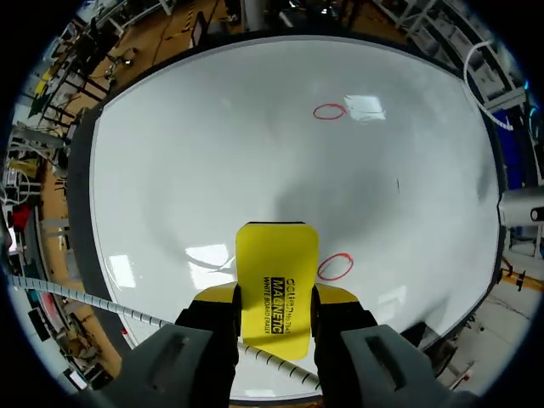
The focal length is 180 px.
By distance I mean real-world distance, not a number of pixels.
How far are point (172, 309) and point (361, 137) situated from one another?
1.038 feet

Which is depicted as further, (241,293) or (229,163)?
(229,163)

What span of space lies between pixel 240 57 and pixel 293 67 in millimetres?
75

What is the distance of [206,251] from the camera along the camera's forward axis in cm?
17.7

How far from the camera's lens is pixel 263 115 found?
17.6 centimetres

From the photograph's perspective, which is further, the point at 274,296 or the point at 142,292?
the point at 142,292

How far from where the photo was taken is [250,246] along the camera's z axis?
0.307 feet

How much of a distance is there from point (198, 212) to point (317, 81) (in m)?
0.207

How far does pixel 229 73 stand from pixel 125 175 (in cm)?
19.4

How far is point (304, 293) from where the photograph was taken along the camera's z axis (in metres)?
0.089

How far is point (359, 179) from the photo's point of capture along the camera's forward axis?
0.176m

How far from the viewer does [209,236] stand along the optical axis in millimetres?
177

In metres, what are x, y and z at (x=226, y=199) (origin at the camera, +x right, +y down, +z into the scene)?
(-0.051, -0.009, 0.177)

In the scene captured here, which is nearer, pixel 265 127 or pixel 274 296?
pixel 274 296

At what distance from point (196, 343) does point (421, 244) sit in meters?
0.256

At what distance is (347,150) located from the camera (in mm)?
176

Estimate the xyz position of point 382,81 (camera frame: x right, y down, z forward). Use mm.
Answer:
(150, -180, 173)

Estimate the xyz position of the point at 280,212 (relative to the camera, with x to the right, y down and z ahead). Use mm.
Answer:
(4, 4, 177)

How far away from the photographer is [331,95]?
0.175m

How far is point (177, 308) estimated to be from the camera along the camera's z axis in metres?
0.178

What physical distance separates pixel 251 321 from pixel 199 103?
22.6 centimetres
